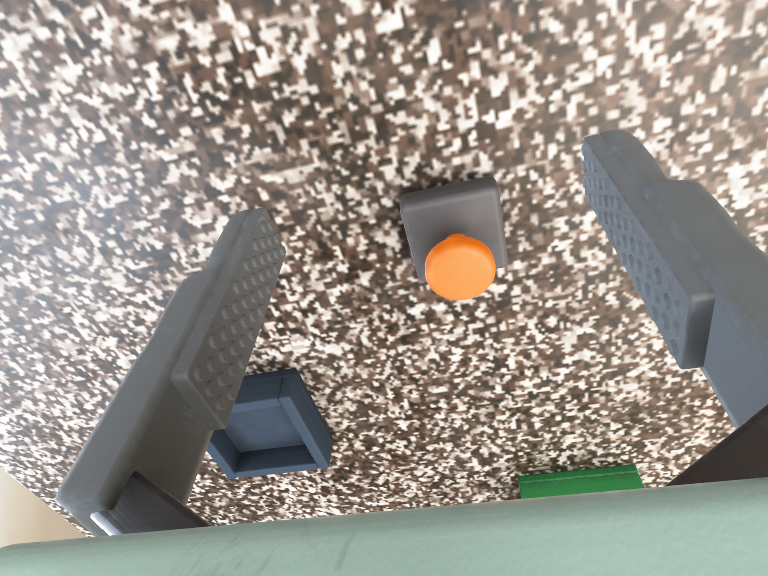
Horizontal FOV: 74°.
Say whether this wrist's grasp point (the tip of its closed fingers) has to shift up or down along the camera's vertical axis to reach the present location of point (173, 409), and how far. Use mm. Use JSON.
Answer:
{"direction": "down", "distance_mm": 44}

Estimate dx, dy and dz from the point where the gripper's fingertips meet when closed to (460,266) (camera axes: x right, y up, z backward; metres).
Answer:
(0.029, -0.012, -0.123)

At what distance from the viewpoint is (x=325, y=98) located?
0.848ft

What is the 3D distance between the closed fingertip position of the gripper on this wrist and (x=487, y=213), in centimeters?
15.0

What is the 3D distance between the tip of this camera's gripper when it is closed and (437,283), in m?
0.133

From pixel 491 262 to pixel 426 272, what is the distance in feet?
0.108

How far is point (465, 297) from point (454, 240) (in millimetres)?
33

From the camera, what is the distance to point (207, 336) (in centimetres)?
9.7

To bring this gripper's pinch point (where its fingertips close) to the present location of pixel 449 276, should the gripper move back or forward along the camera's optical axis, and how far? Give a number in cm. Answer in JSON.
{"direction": "forward", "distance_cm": 12.7}

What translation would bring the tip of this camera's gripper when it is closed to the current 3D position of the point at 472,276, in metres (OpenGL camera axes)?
(0.035, -0.017, -0.126)

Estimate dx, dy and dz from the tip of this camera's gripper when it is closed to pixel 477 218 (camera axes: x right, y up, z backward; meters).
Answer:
(0.041, 0.015, -0.144)

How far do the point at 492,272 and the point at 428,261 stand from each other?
33mm

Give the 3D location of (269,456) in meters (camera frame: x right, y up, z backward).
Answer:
(-0.095, -0.140, -0.425)

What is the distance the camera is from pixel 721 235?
0.081m

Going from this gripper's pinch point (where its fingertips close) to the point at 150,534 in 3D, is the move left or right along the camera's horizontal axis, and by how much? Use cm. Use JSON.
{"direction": "left", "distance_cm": 3.2}

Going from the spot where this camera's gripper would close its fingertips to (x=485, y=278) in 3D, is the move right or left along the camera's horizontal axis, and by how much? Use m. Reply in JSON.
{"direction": "right", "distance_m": 0.042}

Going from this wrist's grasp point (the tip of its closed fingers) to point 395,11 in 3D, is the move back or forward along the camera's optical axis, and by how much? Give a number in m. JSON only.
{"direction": "forward", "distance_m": 0.100}

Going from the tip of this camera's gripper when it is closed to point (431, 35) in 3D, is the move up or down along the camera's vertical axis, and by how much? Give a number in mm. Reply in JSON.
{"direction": "up", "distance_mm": 95}

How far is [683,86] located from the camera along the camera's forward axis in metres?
0.247

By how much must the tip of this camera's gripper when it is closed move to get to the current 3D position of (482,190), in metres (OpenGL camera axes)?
(0.042, 0.028, -0.136)
